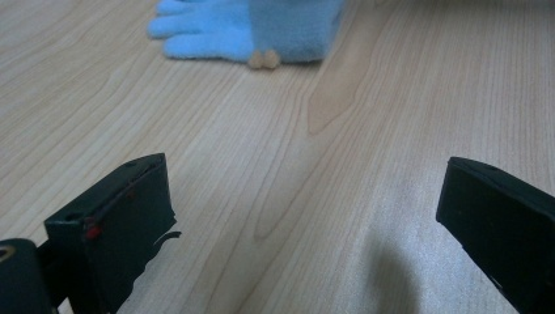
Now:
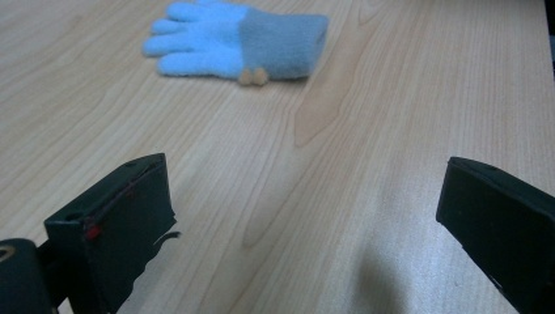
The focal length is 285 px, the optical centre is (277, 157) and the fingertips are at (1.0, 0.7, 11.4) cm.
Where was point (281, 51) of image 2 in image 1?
[294, 32]
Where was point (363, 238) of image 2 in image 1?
[382, 231]
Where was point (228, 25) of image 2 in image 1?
[237, 5]
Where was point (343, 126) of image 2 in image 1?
[359, 112]
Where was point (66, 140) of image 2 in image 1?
[69, 125]
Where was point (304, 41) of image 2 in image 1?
[319, 21]
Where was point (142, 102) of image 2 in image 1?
[147, 86]
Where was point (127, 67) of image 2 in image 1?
[132, 49]
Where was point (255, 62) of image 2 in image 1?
[267, 44]
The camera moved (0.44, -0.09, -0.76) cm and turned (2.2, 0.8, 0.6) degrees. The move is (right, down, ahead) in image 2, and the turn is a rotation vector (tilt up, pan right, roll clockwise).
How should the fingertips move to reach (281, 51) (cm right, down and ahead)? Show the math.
Match in image 1: (294, 32)
Lens distortion: small
Corrected for the turn = (294, 32) rotated by (-2.2, -0.8, -0.6) degrees = (289, 45)
Shift in x = 289 - 281 = 8 px, too small to triangulate
Depth ≈ 17.3 cm
Right of the camera = (x - centre x) × depth / focal length = (281 - 277) × 17.3 / 285 = 0.2 cm
Down from the camera = (y - centre y) × depth / focal length = (51 - 157) × 17.3 / 285 = -6.4 cm
Offset = (right, down, depth) - fingertips = (0.2, -6.4, 17.3) - (1.0, 0.7, 11.4) = (-0.8, -7.1, 5.9) cm
Would closing now pinch that exact spot? no
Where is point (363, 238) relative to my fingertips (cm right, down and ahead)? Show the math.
Match in image 1: (382, 231)
Lens distortion: small
Corrected for the turn = (382, 231) rotated by (-2.2, -0.8, -0.6) degrees = (379, 241)
Shift in x = 379 - 363 = 16 px
Pixels from centre = 379 - 277 = 102 px
Depth = (focal length × move right - pixels from centre × move ahead) / shift = (285 × 0.44 - 102 × (-0.76)) / 16 = (125.4 - (-77.52)) / 16 = 202.92 / 16 = 12.7 cm
Right of the camera = (x - centre x) × depth / focal length = (363 - 277) × 12.7 / 285 = 3.8 cm
Down from the camera = (y - centre y) × depth / focal length = (238 - 157) × 12.7 / 285 = 3.6 cm
Offset = (right, down, depth) - fingertips = (3.8, 3.6, 12.7) - (1.0, 0.7, 11.4) = (2.8, 2.9, 1.3) cm
Would closing now pinch that exact spot? no
